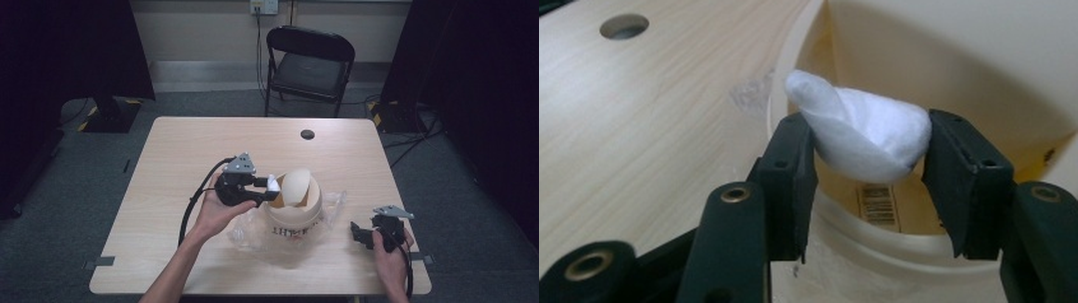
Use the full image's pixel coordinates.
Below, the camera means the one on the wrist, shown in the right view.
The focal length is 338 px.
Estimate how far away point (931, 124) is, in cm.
10.0
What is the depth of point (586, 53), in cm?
34.6
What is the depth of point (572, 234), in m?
0.23
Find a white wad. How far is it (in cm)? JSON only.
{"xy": [862, 126], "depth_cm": 9.4}
